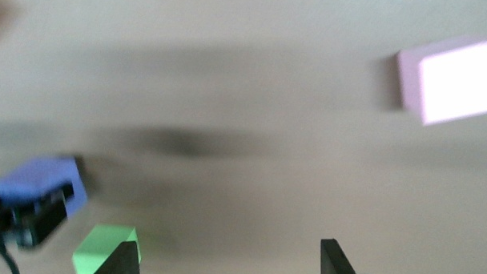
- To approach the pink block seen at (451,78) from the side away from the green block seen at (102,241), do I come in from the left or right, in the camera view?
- Right.
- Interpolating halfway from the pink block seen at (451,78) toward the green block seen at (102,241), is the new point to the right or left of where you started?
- Left.
